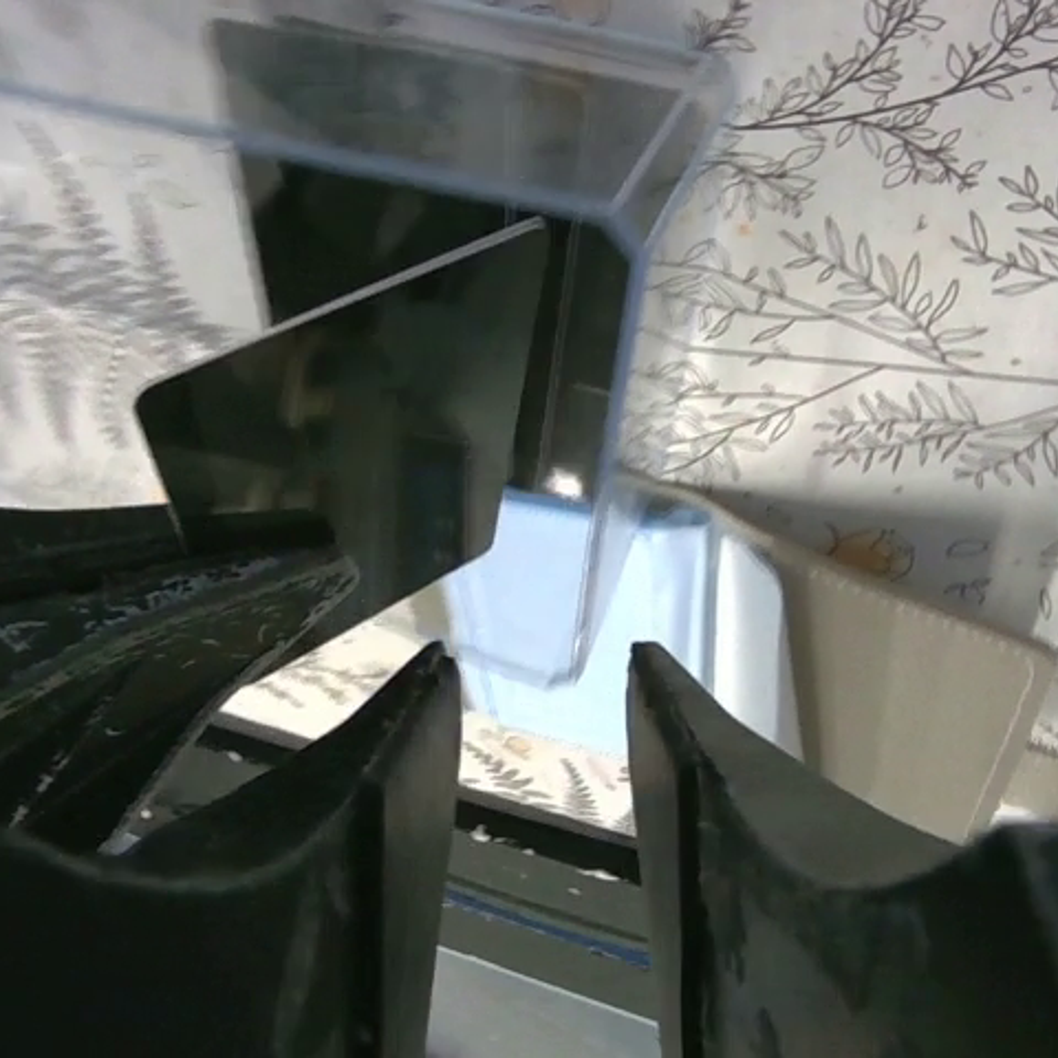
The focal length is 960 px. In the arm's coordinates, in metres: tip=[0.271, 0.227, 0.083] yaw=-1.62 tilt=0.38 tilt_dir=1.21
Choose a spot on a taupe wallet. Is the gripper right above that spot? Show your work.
Taupe wallet: pixel (918, 684)
Where the gripper would land: (672, 393)
Error right in the image ≈ 0.063 m
Error up in the image ≈ -0.045 m
Image right, in the arm's axes = (cos(yaw), sin(yaw)) = (cos(-1.62), sin(-1.62)) = (-0.049, -0.999)
Image up, in the arm's axes = (-sin(yaw), cos(yaw)) = (0.999, -0.049)
Move = error right * image right + error up * image up = 0.063 * (-0.049, -0.999) + (-0.045) * (0.999, -0.049) = (-0.048, -0.061) m
New position = tip + move = (0.271, 0.227) + (-0.048, -0.061) = (0.223, 0.166) m
Distance to move = sqrt((-0.048)^2 + (-0.061)^2) = 0.078 m
Lined up (within 0.02 m)? 0.078 >= 0.02, so no
